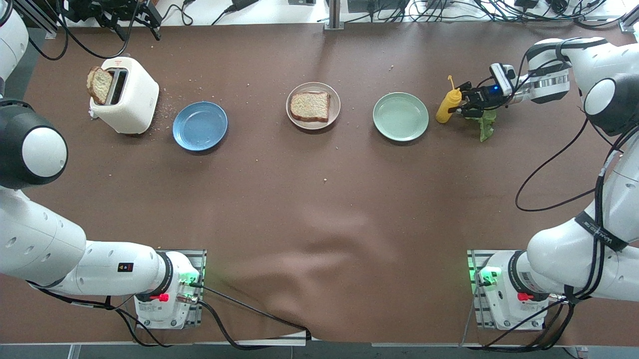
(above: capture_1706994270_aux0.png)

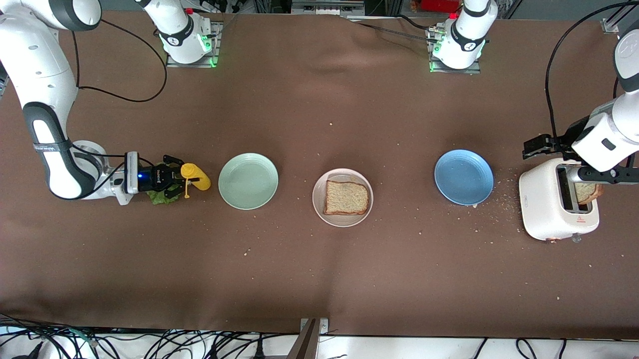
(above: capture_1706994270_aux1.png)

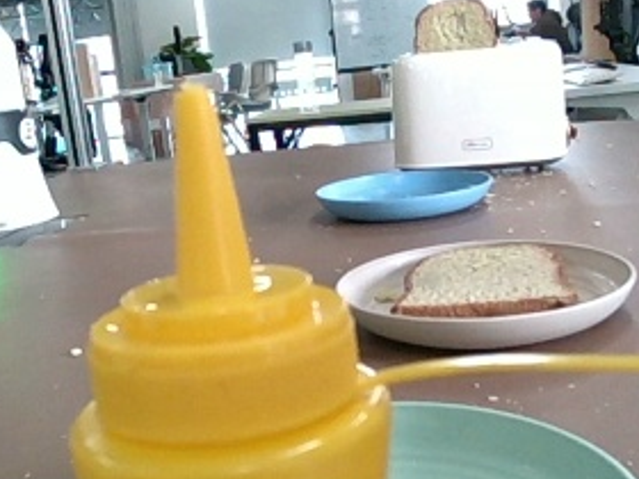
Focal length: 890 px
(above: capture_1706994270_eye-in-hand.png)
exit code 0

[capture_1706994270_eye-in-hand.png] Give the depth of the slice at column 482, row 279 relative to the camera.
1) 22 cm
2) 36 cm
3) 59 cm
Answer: 3
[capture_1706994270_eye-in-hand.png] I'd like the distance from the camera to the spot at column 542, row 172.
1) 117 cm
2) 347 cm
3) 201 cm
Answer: 1
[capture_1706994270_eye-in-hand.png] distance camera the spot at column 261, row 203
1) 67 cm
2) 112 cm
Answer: 2
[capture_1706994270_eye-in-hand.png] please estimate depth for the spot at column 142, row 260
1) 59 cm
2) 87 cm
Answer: 2
